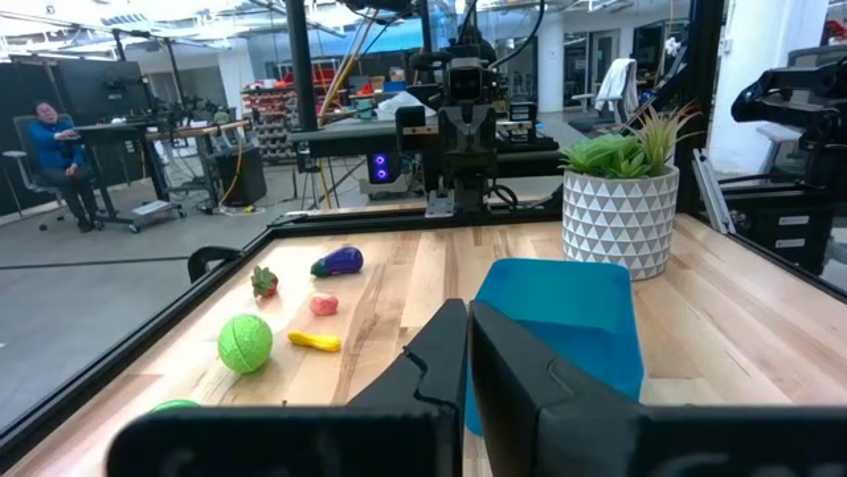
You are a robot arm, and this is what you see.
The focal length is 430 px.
Query: If the camera were level and pointing due north, would the green ball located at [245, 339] be toward the east or west? Format: JSON
Result: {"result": "west"}
Query: Taking min over x of the image's centre point and the green ball, which would be picked, the centre or the object? Format: JSON
Result: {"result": "the object"}
